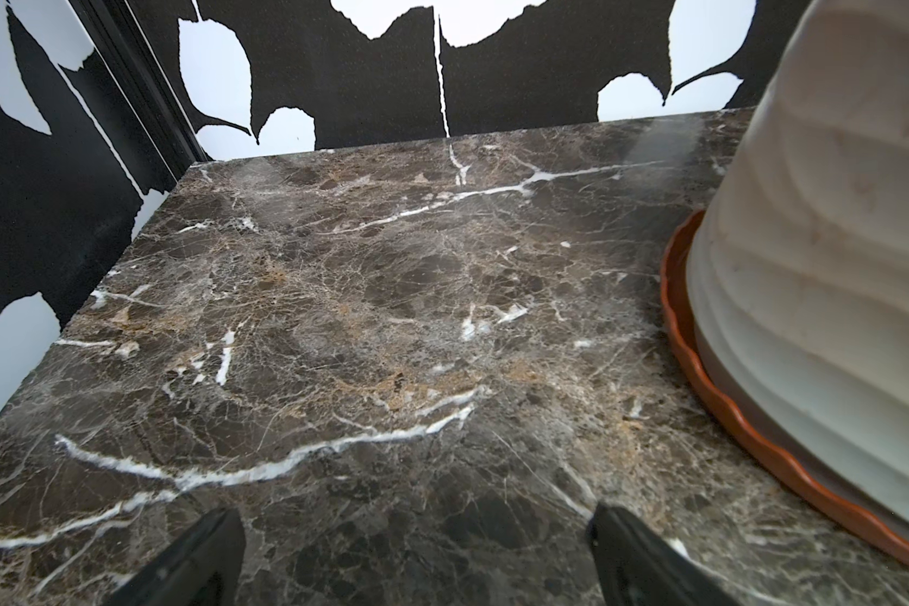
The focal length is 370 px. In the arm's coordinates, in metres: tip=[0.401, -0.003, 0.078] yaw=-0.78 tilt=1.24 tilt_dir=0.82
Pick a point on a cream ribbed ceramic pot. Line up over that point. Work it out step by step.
Cream ribbed ceramic pot: at (817, 268)
Spot straight below the gripper: (432, 578)
Error right in the picture ~ 0.132 m
Error up in the picture ~ 0.062 m
Picture right, in the arm's axes = (cos(yaw), sin(yaw)) = (cos(-0.78), sin(-0.78)) = (0.711, -0.703)
Picture up, in the arm's axes = (-sin(yaw), cos(yaw)) = (0.703, 0.711)
Move = error right * picture right + error up * picture up = 0.132 * (0.711, -0.703) + 0.062 * (0.703, 0.711) = (0.137, -0.049) m
New position = tip + move = (0.401, -0.003) + (0.137, -0.049) = (0.538, -0.052) m
Distance to move = sqrt(0.137**2 + (-0.049)**2) = 0.145 m
Lined up before moving (within 0.02 m)? 0.145 >= 0.02, so no
